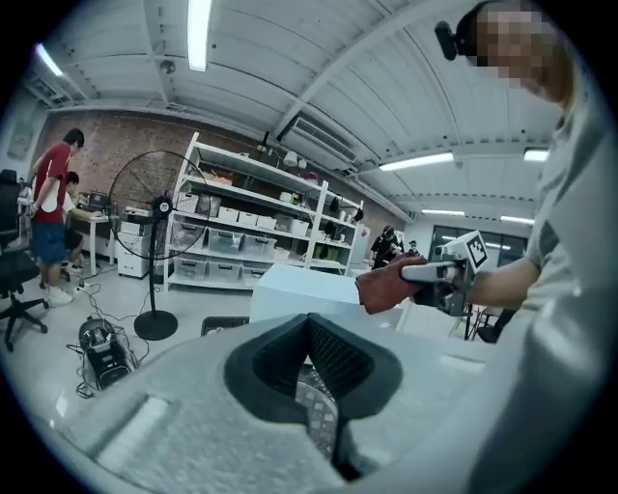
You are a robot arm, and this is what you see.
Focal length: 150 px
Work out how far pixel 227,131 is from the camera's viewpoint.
1.89 metres

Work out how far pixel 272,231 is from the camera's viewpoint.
1.97 metres

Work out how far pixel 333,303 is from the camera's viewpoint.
0.37 metres

